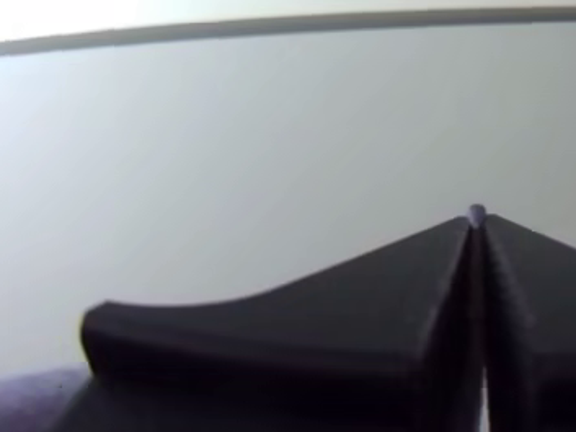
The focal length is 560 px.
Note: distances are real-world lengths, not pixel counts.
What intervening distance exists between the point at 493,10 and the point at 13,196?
865 millimetres

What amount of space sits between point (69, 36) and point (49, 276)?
41.3 cm

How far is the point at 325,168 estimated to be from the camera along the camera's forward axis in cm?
80.0

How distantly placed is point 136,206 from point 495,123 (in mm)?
553

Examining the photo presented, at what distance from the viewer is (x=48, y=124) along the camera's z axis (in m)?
0.891

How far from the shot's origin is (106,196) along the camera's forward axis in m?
0.839

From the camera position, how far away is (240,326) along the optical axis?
0.165 feet

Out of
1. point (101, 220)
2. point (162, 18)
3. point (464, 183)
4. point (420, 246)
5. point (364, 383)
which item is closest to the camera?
point (364, 383)

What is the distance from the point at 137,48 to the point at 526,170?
65.8 cm

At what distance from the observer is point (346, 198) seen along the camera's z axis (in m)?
0.784

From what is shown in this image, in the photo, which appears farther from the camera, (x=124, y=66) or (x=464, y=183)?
(x=124, y=66)

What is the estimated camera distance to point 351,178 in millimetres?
791

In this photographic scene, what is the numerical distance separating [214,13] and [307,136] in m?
0.280

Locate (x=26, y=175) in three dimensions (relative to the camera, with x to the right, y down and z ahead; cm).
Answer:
(-44.5, -3.9, 87.2)

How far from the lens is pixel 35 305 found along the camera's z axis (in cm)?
81.3

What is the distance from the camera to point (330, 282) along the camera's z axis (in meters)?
0.068

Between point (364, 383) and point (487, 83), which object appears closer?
point (364, 383)

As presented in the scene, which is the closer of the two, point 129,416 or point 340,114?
point 129,416

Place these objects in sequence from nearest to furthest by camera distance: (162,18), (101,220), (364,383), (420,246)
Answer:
(364,383) < (420,246) < (101,220) < (162,18)

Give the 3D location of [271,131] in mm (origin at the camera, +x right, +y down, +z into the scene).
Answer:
(-25, -123, 826)

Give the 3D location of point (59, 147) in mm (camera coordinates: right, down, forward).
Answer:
(-385, -88, 875)

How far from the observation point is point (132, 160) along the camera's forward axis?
84.9 cm

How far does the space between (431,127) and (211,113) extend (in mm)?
335
